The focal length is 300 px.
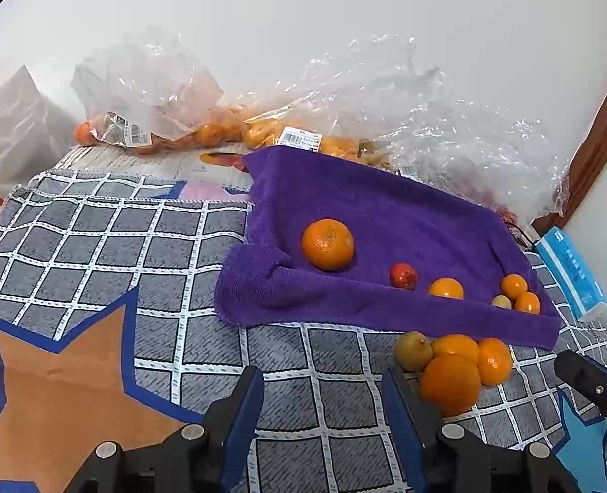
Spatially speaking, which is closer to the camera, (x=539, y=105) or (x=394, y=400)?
(x=394, y=400)

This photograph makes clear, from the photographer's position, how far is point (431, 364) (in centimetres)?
17.4

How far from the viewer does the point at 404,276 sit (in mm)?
239

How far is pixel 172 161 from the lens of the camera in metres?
0.326

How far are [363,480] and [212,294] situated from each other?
0.148 m

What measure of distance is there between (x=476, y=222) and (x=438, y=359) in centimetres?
29.0

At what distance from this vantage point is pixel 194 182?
0.302 metres

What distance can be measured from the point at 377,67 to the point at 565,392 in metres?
0.461

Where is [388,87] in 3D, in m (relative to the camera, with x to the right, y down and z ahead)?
(0.118, -0.238, 0.390)

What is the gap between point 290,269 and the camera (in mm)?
187

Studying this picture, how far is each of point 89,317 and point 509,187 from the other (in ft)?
1.703

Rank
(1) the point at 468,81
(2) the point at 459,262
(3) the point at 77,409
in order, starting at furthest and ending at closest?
(1) the point at 468,81 → (2) the point at 459,262 → (3) the point at 77,409

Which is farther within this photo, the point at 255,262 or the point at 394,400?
the point at 255,262

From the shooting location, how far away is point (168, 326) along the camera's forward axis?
173 mm

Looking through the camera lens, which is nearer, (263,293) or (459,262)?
(263,293)

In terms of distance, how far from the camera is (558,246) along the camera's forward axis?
368 mm

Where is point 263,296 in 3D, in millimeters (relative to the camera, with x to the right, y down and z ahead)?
(-24, 29, 180)

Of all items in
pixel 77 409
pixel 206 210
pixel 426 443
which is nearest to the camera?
pixel 426 443

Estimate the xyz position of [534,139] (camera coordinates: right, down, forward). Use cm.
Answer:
(28.5, -15.3, 28.7)

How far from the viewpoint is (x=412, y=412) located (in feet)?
0.249

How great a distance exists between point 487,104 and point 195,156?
0.501m

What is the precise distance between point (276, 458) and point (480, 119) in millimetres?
433

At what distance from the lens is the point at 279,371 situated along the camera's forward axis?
170 mm
